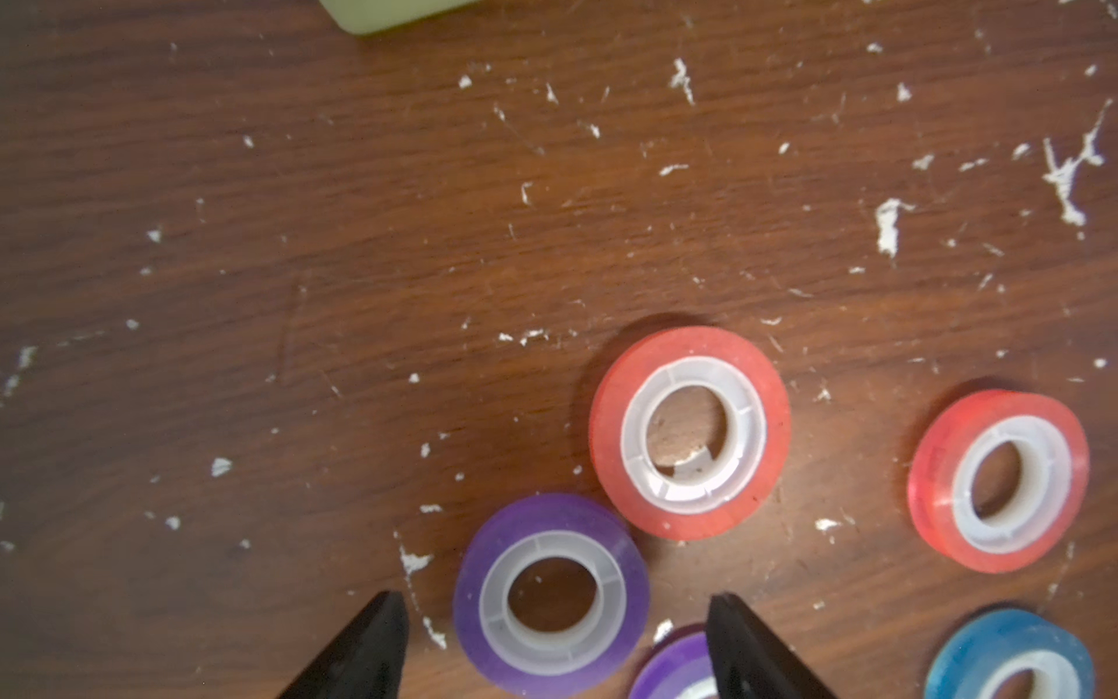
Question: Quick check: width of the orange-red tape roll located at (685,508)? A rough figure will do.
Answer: 6 cm

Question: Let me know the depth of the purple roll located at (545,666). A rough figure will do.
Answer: 11 cm

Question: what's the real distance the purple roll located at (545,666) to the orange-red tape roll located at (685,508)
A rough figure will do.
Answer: 6 cm

